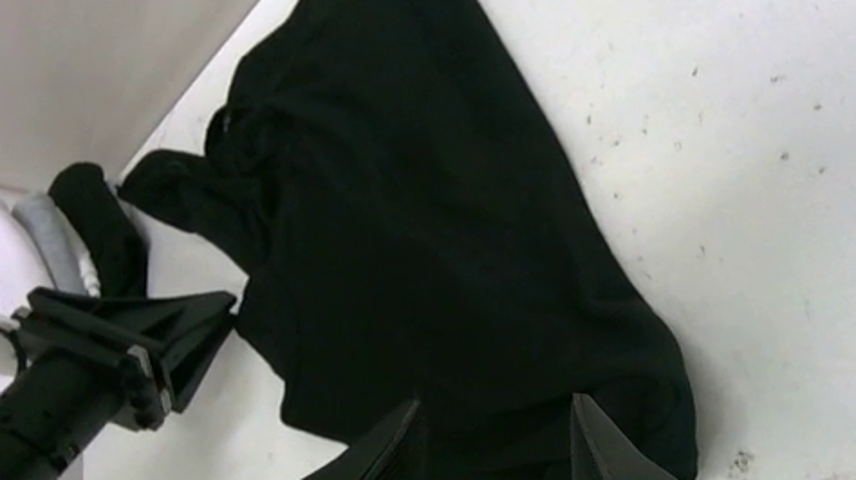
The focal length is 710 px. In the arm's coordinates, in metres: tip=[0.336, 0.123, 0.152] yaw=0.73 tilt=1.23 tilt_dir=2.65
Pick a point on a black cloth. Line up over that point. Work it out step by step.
Black cloth: pixel (409, 190)
Going straight down, the gripper lands at: (778, 435)
Error right in the picture ≈ -0.177 m
Error up in the picture ≈ 0.135 m
Picture right, in the arm's axes = (cos(yaw), sin(yaw)) = (cos(0.73), sin(0.73)) = (0.745, 0.667)
Picture up, in the arm's axes = (-sin(yaw), cos(yaw)) = (-0.667, 0.745)
Move = error right × picture right + error up × picture up = -0.177 × (0.745, 0.667) + 0.135 × (-0.667, 0.745) = (-0.222, -0.017) m
New position = tip + move = (0.336, 0.123) + (-0.222, -0.017) = (0.114, 0.106) m
Distance to move = √((-0.222)² + (-0.017)²) = 0.223 m
Already lined up (within 0.02 m)? 0.223 ≥ 0.02, so no
